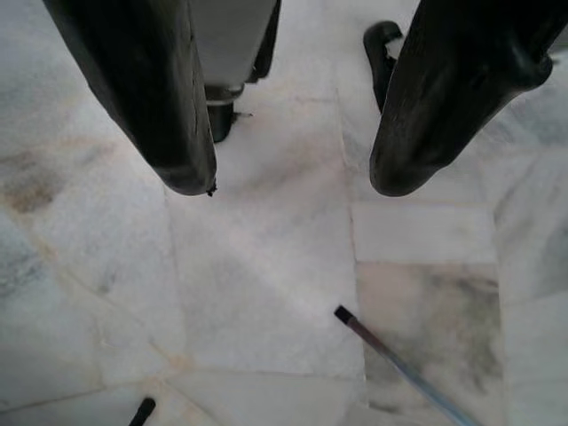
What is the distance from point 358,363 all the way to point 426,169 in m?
0.654

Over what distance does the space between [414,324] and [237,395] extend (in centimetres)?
35.3

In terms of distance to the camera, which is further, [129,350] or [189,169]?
[129,350]

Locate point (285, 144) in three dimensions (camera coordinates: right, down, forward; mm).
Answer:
(2, -125, 614)

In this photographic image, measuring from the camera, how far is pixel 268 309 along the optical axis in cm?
62.8

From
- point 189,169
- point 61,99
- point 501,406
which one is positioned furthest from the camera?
point 501,406

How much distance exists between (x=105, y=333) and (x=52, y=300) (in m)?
0.098

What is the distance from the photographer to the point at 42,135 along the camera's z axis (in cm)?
55.6

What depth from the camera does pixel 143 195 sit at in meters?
0.585

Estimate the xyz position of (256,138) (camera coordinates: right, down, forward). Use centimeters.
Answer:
(-4.8, -13.4, 60.4)

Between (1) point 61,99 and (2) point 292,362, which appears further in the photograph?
(2) point 292,362

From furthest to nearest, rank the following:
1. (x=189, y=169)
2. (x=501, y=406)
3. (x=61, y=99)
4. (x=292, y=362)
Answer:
1. (x=501, y=406)
2. (x=292, y=362)
3. (x=61, y=99)
4. (x=189, y=169)

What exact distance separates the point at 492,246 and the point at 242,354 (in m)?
0.525

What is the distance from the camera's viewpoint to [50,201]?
564 millimetres

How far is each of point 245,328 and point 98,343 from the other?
0.244 m

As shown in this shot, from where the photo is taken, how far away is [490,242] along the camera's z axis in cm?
70.0

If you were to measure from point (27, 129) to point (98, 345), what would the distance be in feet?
1.195

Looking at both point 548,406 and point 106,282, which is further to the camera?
point 548,406

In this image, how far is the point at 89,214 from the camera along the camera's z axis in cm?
57.4

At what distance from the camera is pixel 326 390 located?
25.77 inches

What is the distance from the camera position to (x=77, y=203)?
570mm

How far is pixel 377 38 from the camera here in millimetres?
612

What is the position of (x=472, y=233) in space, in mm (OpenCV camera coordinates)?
(367, 33, 691)
